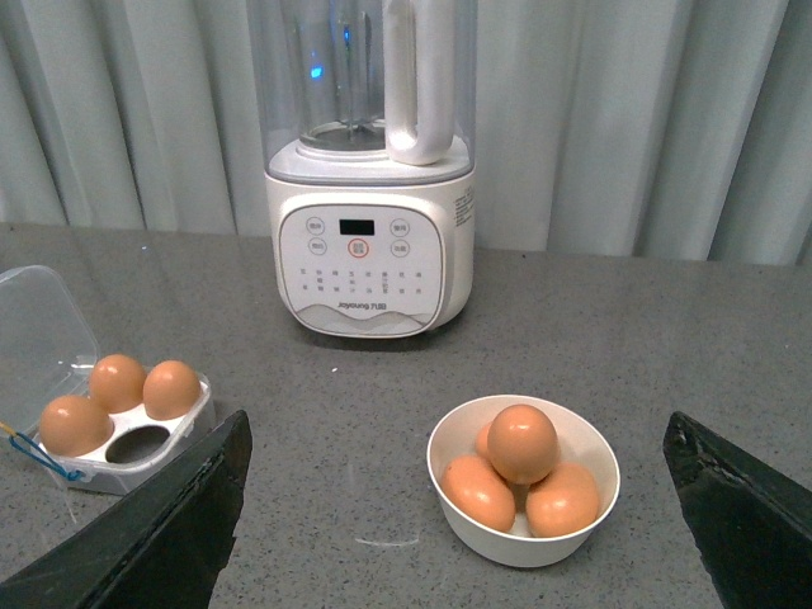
Which way should the end effector shift to line up with the bowl at pixel (515,547), left or right?
Answer:
right
Up or down in my own frame, to aim at the bowl at pixel (515,547)?
Answer:
down
In the approach direction, what's the distance between the fingertips and the bowl at pixel (515,547), in cm? Roughly is fine. Digits only.
Answer:
11
